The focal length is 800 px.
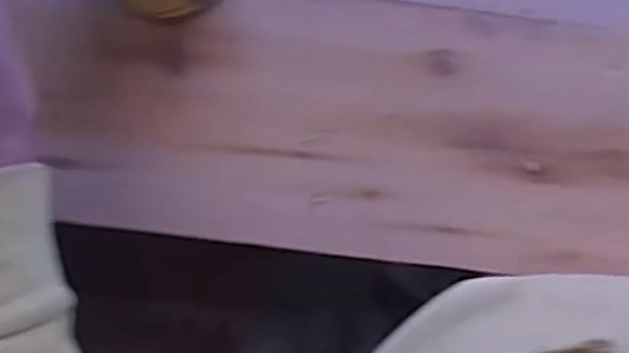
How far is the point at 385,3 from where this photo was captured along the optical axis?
42.8 cm

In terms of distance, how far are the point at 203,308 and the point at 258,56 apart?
2.823ft

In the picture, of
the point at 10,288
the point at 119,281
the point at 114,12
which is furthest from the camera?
the point at 119,281

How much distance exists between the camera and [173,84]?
42.9 cm

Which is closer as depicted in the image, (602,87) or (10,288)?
(10,288)

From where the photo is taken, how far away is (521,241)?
42.4 cm

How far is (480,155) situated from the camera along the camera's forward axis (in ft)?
1.400

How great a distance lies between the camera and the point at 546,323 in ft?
0.960

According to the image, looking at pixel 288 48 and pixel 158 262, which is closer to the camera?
pixel 288 48

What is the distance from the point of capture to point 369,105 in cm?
43.1

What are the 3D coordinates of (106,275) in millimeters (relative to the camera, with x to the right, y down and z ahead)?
(-292, 139, 1157)

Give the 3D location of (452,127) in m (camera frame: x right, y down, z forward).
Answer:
(0.075, -0.027, 0.427)

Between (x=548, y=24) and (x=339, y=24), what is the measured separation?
4.42 inches

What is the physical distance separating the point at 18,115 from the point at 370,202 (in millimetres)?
196

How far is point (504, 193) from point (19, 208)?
24.6 centimetres

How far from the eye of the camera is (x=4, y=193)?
285mm

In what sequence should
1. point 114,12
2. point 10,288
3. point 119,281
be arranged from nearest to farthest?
point 10,288, point 114,12, point 119,281

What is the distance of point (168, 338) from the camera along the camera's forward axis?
4.014 ft

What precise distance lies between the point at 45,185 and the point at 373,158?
17.7cm

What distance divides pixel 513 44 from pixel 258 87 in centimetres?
13.9

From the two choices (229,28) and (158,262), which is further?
(158,262)

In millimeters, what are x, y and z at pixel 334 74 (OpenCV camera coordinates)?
(11, -55, 431)

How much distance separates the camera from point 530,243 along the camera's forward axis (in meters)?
0.423
